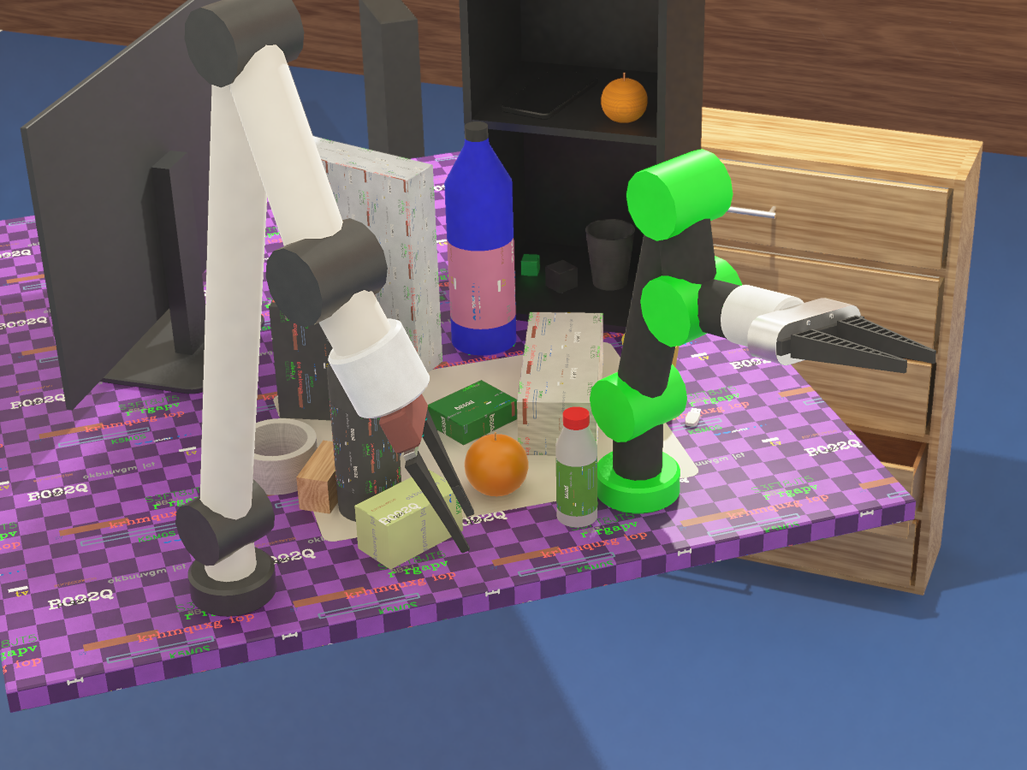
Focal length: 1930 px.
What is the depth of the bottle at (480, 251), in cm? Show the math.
Physical size ≈ 31.7 cm
Edges: (475, 121), (485, 354)
Apparent size = √((485 - 475)² + (354 - 121)²) = 233 px
Distance = focal length × physical size / apparent size = 1930 × 31.7 / 233 = 262.6 cm
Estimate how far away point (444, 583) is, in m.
2.133
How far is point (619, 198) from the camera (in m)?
2.773
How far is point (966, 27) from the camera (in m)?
5.271
